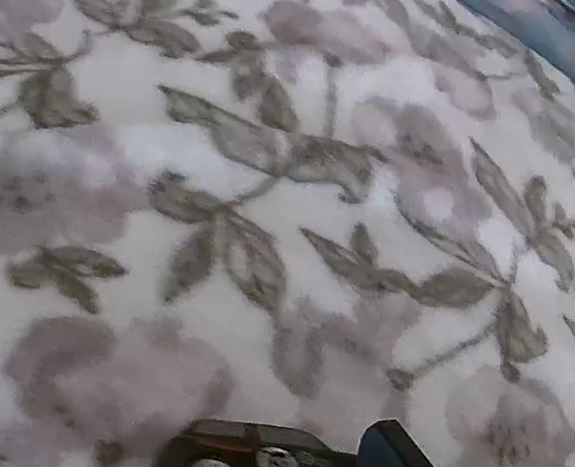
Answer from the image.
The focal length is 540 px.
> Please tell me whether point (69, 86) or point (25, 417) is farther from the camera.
point (69, 86)
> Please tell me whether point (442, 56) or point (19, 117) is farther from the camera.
point (442, 56)
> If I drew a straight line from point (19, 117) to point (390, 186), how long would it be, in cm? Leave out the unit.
14.6
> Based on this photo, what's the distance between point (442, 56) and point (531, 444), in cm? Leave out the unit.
19.7
